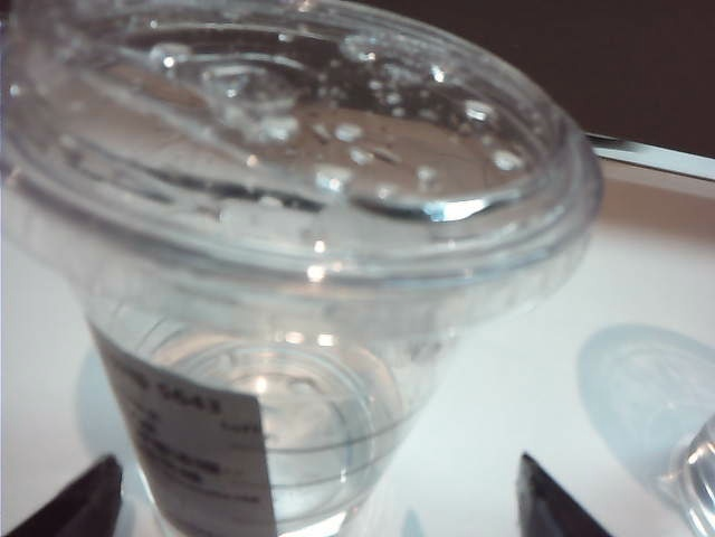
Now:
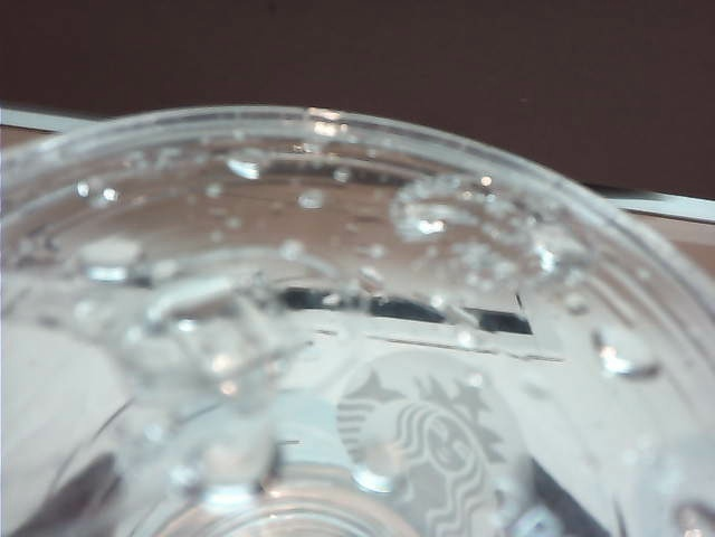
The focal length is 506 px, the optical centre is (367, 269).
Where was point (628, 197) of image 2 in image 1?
[604, 148]
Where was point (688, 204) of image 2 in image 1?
[657, 158]
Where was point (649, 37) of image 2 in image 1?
out of view
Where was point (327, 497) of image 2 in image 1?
[335, 342]
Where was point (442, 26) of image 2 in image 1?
out of view
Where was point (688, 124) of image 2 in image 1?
[661, 82]
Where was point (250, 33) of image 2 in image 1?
out of view
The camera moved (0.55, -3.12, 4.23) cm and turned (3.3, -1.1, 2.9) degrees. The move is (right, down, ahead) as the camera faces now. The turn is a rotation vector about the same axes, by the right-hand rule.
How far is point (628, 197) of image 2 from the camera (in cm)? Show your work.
Match in image 1: (604, 148)
Lens distortion: small
Corrected for the turn = (604, 148) rotated by (-3.3, 1.1, -2.9) degrees = (607, 165)
Shift in y = 165 - 197 = -32 px
Pixels from centre = 165 - 269 = -104 px
Depth = (focal length × move down - pixels from centre × move ahead) / shift = (506 × (-3.12) - (-104) × 4.23) / (-32) = (-1578.72 - (-439.92)) / (-32) = -1138.8 / (-32) = 35.6 cm
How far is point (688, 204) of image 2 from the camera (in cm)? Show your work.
Match in image 1: (657, 158)
Lens distortion: small
Corrected for the turn = (657, 158) rotated by (-3.3, 1.1, -2.9) degrees = (661, 172)
Shift in y = 172 - 204 = -32 px
Pixels from centre = 172 - 269 = -97 px
Depth = (focal length × move down - pixels from centre × move ahead) / shift = (506 × (-3.12) - (-97) × 4.23) / (-32) = (-1578.72 - (-410.31)) / (-32) = -1168.41 / (-32) = 36.5 cm
